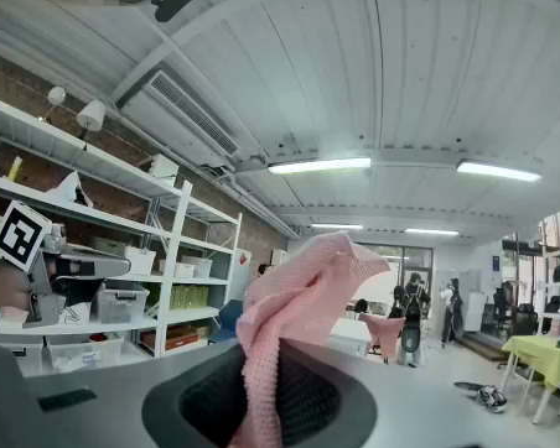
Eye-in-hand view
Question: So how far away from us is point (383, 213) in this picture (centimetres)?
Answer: about 372.8 centimetres

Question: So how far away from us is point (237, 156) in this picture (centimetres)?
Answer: about 278.0 centimetres

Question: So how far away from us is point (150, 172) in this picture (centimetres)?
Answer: about 148.3 centimetres

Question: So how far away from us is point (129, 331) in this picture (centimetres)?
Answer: about 149.2 centimetres

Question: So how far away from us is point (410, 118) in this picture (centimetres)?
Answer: about 161.8 centimetres

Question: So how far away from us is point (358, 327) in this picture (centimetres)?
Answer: about 167.7 centimetres

